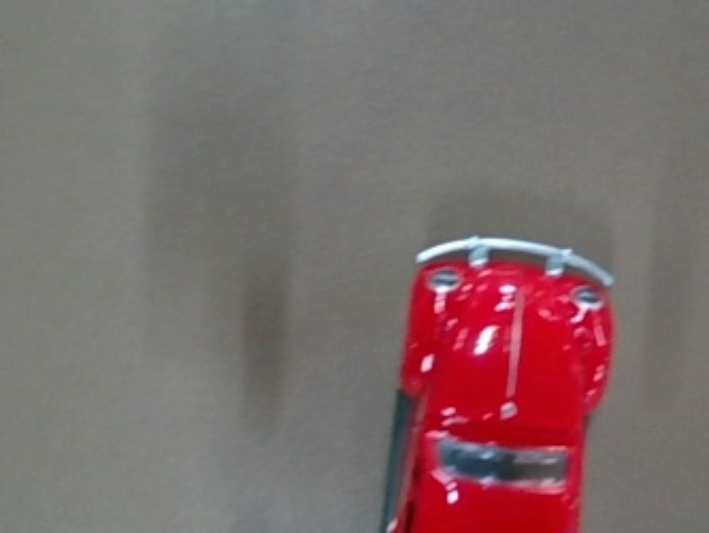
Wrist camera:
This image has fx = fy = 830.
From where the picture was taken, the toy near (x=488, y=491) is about 159 millimeters away.
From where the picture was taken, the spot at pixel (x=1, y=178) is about 195 millimeters away.
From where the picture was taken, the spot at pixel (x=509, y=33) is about 183 millimeters away.
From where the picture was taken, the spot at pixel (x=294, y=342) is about 194 millimeters away.
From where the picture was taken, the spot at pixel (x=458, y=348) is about 163 millimeters away.
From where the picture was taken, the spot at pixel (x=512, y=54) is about 184 millimeters away.
